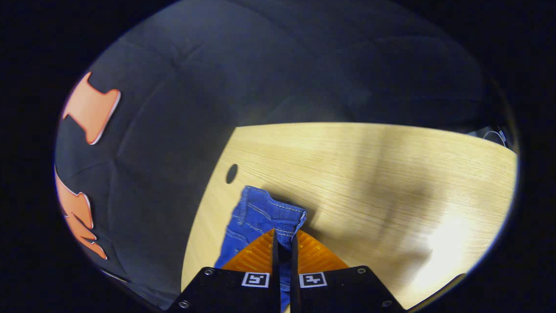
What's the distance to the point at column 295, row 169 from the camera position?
199 millimeters
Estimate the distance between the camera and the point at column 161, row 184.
294 millimeters
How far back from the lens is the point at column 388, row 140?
130 millimeters
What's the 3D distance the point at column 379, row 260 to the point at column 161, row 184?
429 millimeters
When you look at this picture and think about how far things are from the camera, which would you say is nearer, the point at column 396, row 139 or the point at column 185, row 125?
The point at column 396, row 139
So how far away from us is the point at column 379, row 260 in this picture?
81 millimeters
